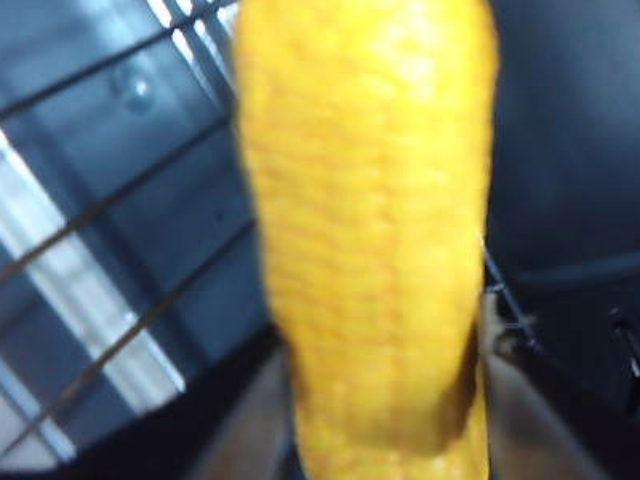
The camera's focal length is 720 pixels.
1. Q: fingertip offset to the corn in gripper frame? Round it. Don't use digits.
Left by zero centimetres, up by four centimetres and back by two centimetres.
